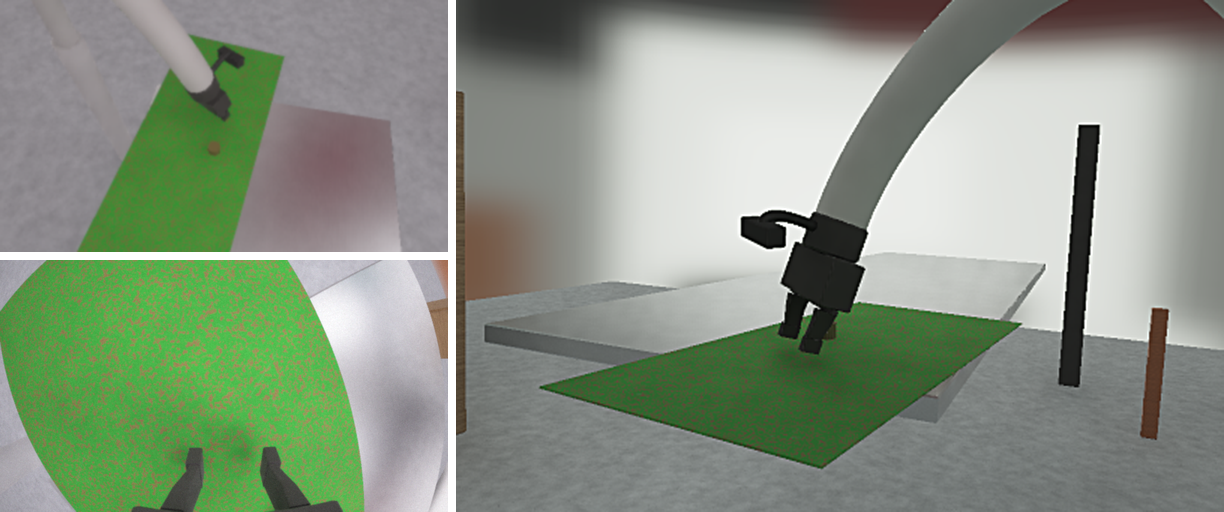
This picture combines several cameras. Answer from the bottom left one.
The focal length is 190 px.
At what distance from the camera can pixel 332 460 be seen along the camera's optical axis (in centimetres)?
15.9

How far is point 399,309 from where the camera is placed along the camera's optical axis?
167mm

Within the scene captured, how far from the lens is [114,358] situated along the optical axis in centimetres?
12.4

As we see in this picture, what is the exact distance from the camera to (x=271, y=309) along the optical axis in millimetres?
138

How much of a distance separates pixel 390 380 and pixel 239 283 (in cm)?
21.1

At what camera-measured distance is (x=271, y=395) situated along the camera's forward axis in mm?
143

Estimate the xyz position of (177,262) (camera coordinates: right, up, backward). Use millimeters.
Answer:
(-37, 98, -124)

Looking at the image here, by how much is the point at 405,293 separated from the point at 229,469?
1.152ft

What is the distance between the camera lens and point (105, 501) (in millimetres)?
130

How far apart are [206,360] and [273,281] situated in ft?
0.285

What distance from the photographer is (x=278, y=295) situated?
138mm

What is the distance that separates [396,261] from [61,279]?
1.469 feet

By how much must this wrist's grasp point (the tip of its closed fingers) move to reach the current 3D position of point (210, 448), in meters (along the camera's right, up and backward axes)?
(-0.017, 0.007, -0.009)

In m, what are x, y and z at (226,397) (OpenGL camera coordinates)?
(0.002, -0.008, -0.138)

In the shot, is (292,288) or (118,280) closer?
(118,280)

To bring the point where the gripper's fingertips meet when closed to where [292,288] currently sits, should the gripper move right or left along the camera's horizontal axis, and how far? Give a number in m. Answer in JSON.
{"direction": "right", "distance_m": 0.053}

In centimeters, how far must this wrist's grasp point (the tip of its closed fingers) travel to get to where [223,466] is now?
1.7

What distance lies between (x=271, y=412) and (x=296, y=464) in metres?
0.059

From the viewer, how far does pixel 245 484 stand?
14.7cm

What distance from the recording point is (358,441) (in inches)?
6.42

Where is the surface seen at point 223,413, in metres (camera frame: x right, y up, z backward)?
(0.000, -0.020, -0.139)

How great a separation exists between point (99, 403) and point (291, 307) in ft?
0.567
